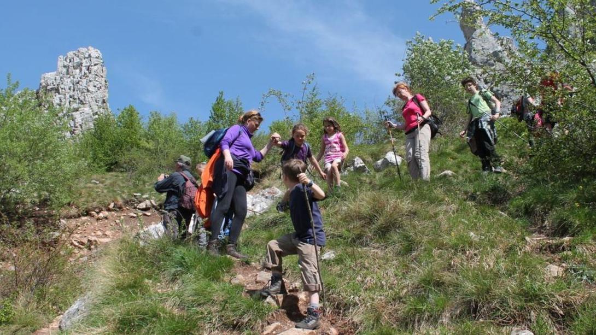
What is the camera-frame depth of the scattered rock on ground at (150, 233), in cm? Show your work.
Edge pixels: (138, 238), (164, 227)
Real span across the view: about 38.2 cm
Span in pixels = sqrt((164 - 138)^2 + (238 - 227)^2) = 28 px
Focal length: about 510 px
Depth = focal length * real span / span in pixels = 510 * 38.2 / 28 = 695.8 cm
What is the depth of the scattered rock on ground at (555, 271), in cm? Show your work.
Edge pixels: (545, 270), (563, 270)
Real span across the view: about 17.4 cm
Span in pixels = 563 - 545 = 18 px
Depth = focal length * real span / span in pixels = 510 * 17.4 / 18 = 493.0 cm
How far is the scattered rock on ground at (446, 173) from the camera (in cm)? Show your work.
Edge pixels: (438, 174), (455, 174)
Real span across the view: about 34.4 cm
Span in pixels = 455 - 438 = 17 px
Depth = focal length * real span / span in pixels = 510 * 34.4 / 17 = 1032.0 cm
